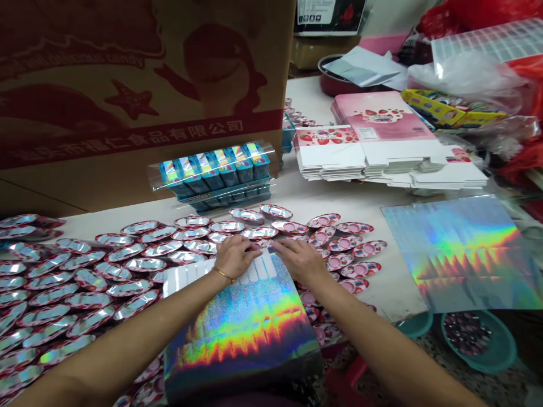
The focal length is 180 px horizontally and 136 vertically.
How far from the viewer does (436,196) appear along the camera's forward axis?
0.537 meters

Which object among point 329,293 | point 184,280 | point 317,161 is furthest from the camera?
point 317,161

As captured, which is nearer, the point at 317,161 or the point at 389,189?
the point at 317,161

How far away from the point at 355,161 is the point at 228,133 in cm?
30.0

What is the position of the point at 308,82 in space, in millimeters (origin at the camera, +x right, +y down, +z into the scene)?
(176, -782, 886)

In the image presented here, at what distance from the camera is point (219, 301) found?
1.120 ft

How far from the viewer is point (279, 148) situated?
0.450 meters

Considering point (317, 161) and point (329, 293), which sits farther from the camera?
point (317, 161)

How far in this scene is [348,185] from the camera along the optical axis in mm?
586

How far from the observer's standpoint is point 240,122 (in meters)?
0.344

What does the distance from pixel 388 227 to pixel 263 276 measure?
397 mm

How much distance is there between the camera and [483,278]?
1.508 feet

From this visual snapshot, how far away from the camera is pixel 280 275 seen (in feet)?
1.238

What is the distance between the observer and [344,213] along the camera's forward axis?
0.539 metres

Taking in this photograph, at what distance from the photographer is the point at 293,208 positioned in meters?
0.540

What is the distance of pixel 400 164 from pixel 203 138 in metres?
0.457

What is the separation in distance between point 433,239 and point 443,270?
0.328 ft

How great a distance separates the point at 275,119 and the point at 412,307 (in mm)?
633

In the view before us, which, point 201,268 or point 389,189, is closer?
point 201,268

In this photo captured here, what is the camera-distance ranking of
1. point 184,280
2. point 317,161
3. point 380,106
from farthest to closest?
1. point 380,106
2. point 317,161
3. point 184,280

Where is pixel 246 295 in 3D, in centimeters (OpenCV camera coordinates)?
(-5.2, 24.5, 35.4)

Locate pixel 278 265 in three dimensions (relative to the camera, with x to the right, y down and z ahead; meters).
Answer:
(0.015, 0.180, 0.390)

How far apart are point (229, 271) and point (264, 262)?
0.096 meters
